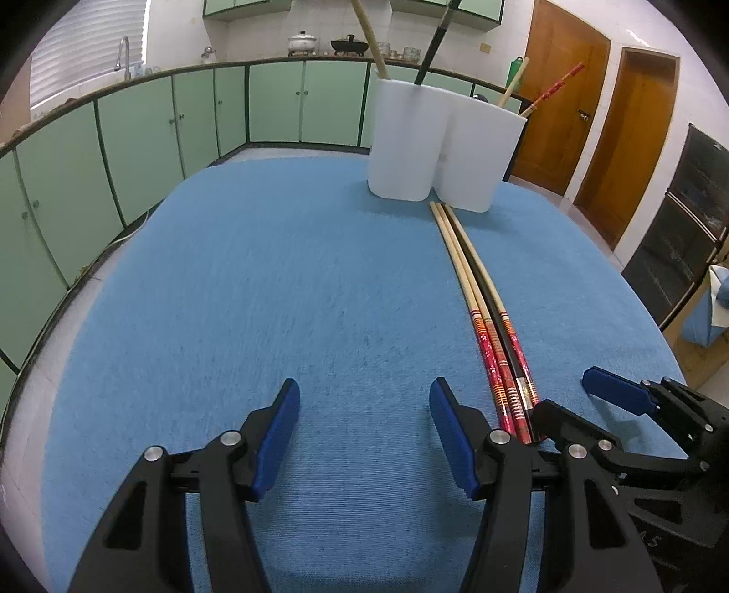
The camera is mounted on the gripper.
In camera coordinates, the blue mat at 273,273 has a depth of 18.3 centimeters.
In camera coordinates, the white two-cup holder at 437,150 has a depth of 22.1 centimeters.
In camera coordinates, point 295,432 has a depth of 11.8 centimeters.
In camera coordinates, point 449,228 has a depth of 24.4 centimeters.
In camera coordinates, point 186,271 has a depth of 17.6 centimeters.
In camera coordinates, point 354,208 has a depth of 25.2 centimeters.
